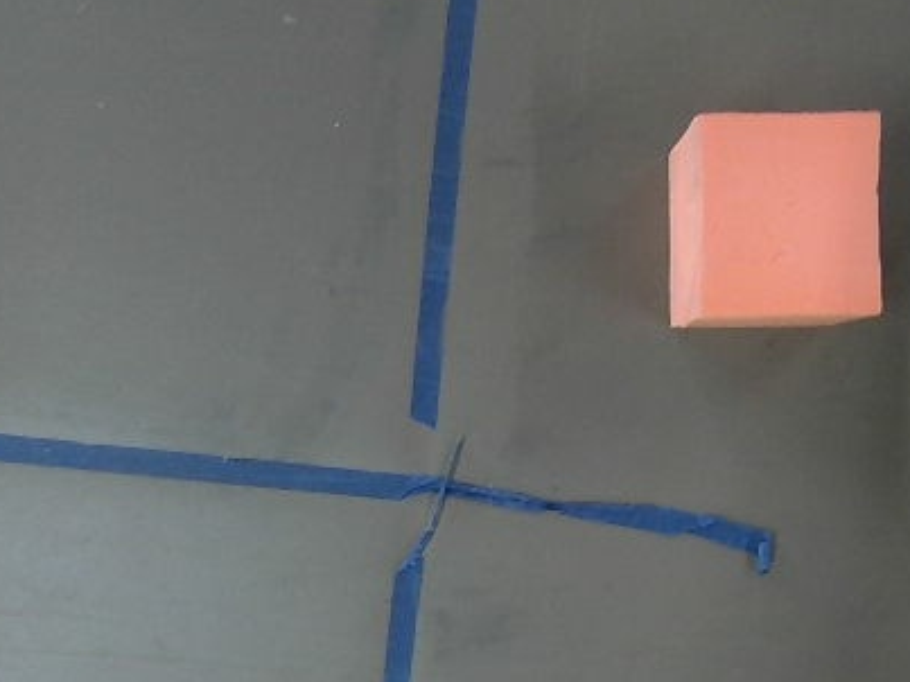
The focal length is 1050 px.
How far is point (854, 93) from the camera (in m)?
0.38
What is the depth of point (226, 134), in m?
0.37
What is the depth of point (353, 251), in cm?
37.5
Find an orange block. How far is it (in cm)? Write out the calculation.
Location: (771, 188)
Endpoints: (773, 113), (777, 325)
Size in the image = √((777 - 773)² + (325 - 113)²) = 212 px
Real size ≈ 6.5 cm
Distance from the camera = focal length · real size / size in the image = 1050 · 6.5 / 212 = 32.2 cm
